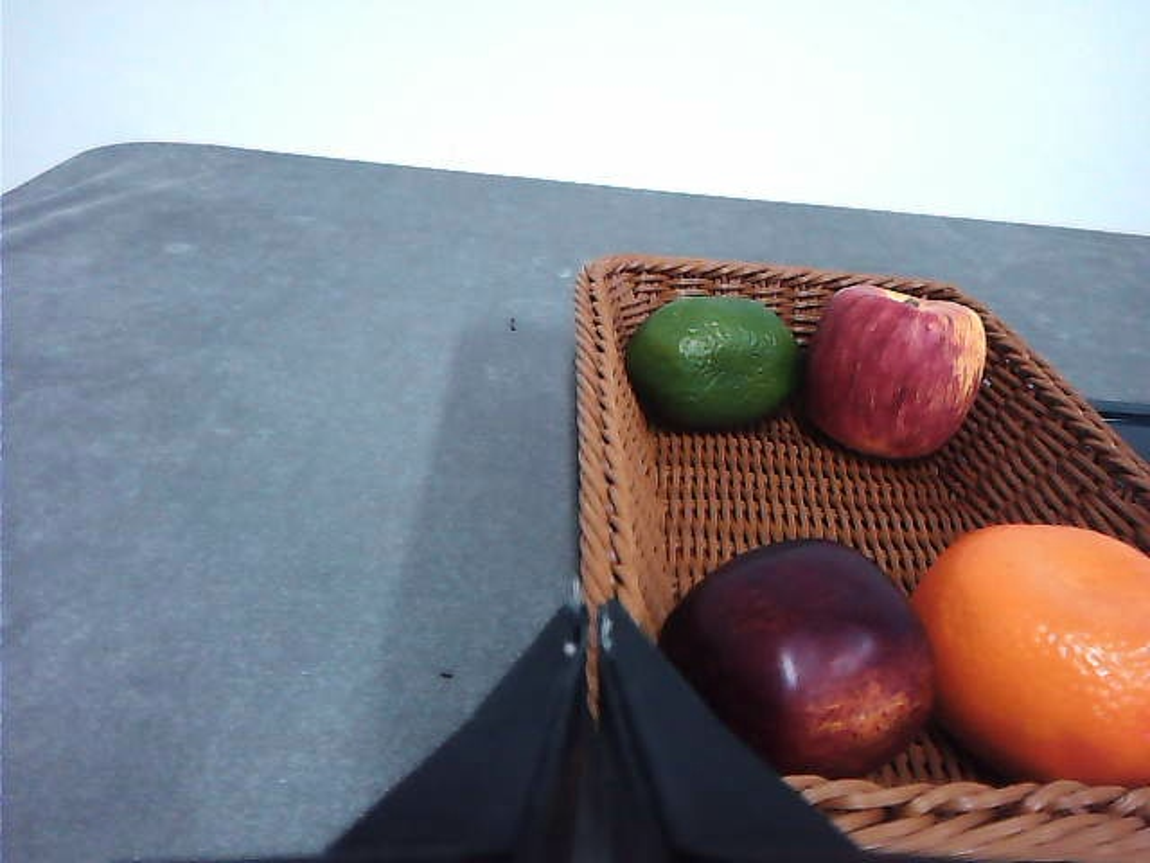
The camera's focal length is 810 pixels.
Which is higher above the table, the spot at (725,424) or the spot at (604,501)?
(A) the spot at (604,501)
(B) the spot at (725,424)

(A)

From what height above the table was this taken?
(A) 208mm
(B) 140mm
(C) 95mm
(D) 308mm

(A)

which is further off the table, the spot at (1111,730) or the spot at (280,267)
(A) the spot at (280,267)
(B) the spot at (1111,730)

(B)

